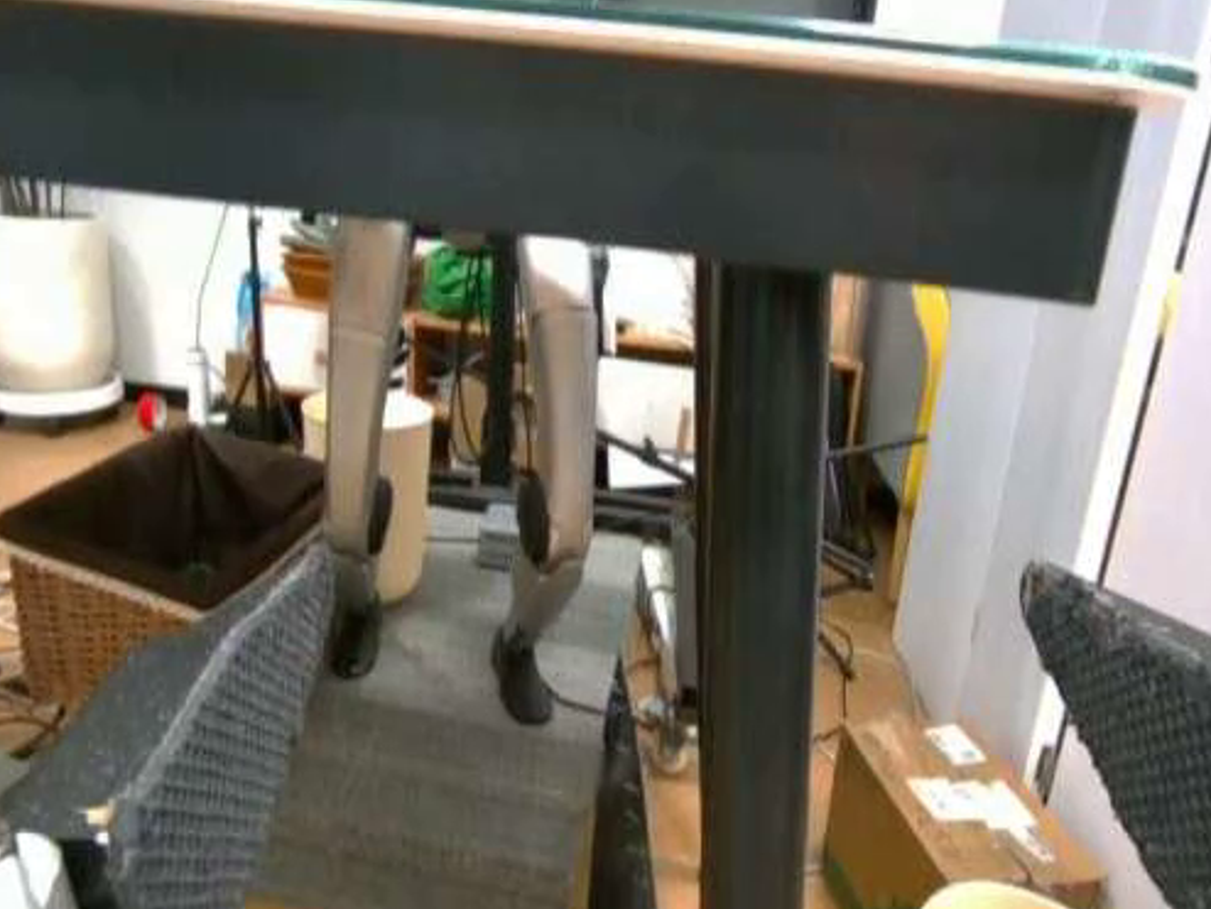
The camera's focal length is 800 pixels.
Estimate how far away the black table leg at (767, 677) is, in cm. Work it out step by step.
True span ≈ 4.7 cm
Opposite edges: (699, 677), (812, 677)
Apparent span = 812 − 699 = 113 px
Depth = focal length × true span ÷ apparent span = 800 × 4.7 ÷ 113 = 33.3 cm
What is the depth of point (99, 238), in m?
2.420
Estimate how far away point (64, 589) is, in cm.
104.3
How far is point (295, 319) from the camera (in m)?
2.247
